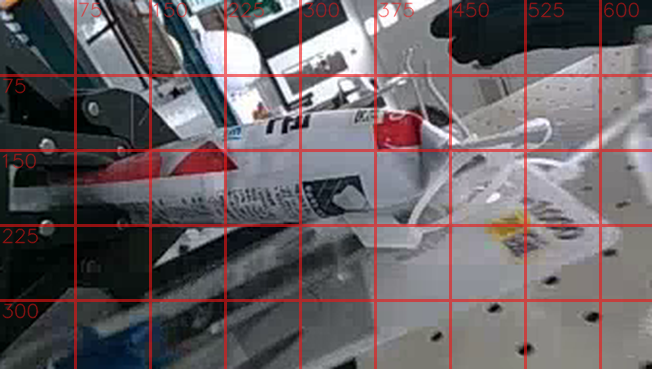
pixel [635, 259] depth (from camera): 16.7 cm
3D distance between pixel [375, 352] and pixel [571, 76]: 40.1 cm
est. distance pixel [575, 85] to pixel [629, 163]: 20.5 cm
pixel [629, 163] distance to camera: 23.6 cm
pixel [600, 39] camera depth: 24.3 cm
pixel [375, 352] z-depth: 19.7 cm
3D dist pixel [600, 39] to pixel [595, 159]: 7.5 cm
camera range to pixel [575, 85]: 40.7 cm
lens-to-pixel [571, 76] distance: 44.1 cm
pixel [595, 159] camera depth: 25.9 cm
